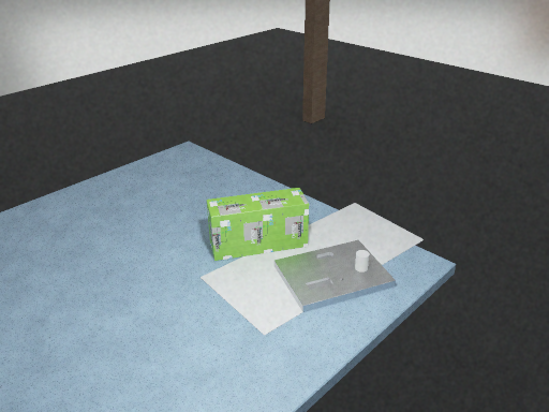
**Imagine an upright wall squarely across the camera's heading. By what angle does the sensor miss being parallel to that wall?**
31 degrees

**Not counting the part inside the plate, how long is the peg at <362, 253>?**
3.5 cm

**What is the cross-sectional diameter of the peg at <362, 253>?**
2.5 cm

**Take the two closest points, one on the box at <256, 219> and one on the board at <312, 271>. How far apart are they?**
3.5 cm

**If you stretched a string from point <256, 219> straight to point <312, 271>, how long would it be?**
15.3 cm

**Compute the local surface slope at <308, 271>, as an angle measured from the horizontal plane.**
0 degrees

